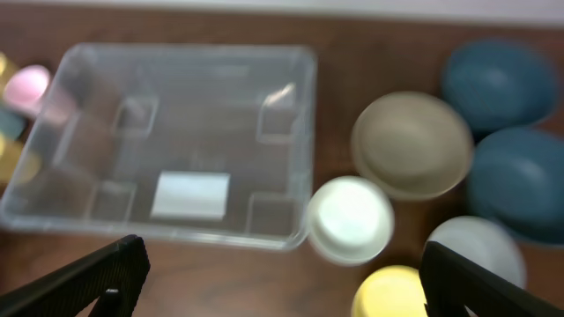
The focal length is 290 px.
Which side edge, left or right, could the yellow cup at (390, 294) reach with the shorter sideways trip?
Answer: Right
If this photo were printed mirror-reversed across a two-page spread, which page would the yellow cup be on, right or left?
Answer: Left
